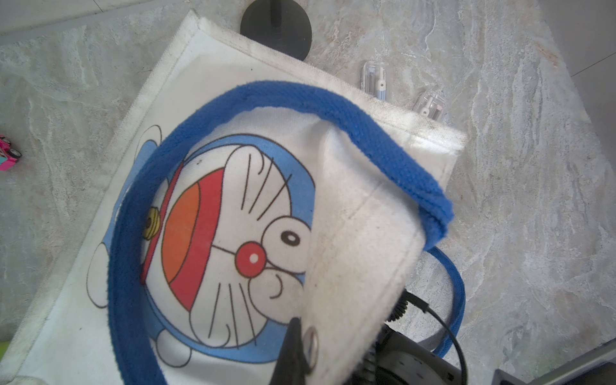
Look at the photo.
> How far is point x=529, y=98 from me, looking through this camera? (Unit: meters) Tell me briefly.
About 0.367m.
> If I'm looking through this camera, how far away is point x=493, y=46? (Unit: meters) Tell me briefly.
0.373m from the camera.
> how far away is point x=292, y=357 from the camera in this shot
(Unit: meters) Tell me briefly.
It's roughly 0.068m from the lens.
> From where this photo was taken, how far away is point x=118, y=241? (Unit: meters) Tell me briefly.
Roughly 0.135m.
> Estimate depth: point x=300, y=354. (Unit: meters) Tell me briefly.
Estimated at 0.070m.
